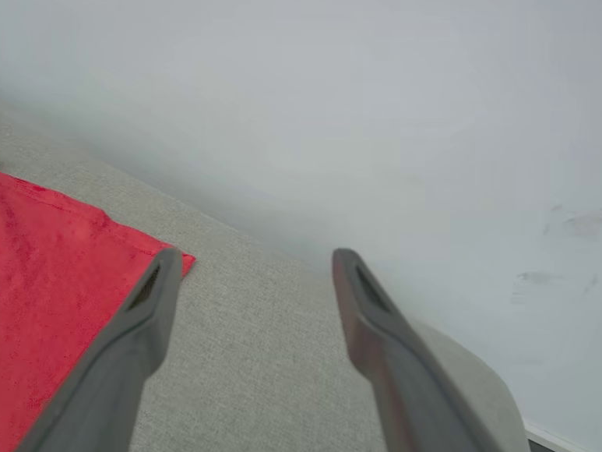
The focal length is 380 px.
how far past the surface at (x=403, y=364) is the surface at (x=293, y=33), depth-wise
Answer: About 13.6 inches
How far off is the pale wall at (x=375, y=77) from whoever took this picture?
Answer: About 16.9 inches
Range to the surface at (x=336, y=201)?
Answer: About 21.2 inches
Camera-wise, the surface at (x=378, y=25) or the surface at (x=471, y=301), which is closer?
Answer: The surface at (x=378, y=25)
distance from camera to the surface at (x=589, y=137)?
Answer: About 16.4 inches
